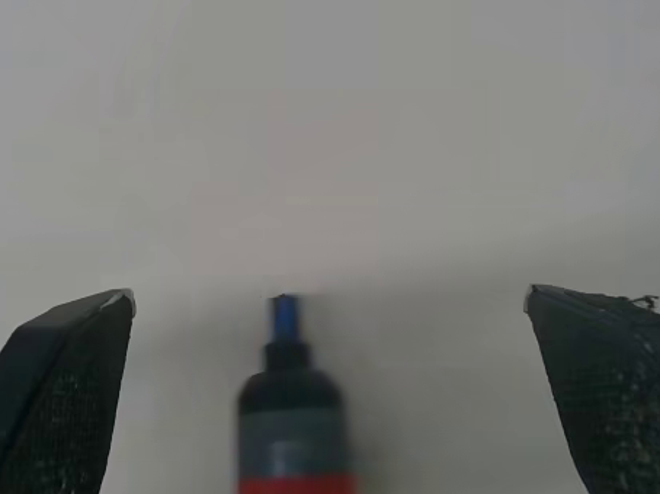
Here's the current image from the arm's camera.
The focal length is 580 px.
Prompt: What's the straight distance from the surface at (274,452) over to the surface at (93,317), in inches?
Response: 3 inches

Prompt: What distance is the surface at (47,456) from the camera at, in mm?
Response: 63 millimetres

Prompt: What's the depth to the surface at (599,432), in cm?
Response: 8 centimetres

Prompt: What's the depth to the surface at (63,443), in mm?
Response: 67 millimetres

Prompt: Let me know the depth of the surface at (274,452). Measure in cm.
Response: 15 centimetres

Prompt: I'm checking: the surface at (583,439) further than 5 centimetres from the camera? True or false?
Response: True

